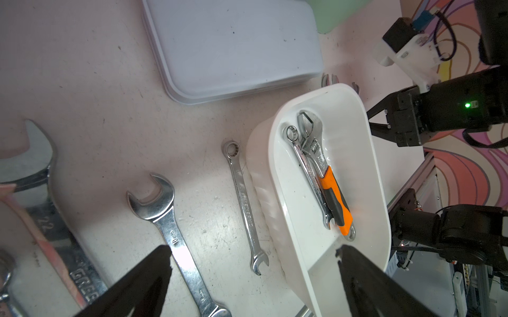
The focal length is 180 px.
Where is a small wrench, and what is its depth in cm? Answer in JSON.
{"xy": [230, 149], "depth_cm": 19.5}
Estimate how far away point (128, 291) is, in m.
0.066
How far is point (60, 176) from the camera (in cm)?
12.8
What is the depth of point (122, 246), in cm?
14.5
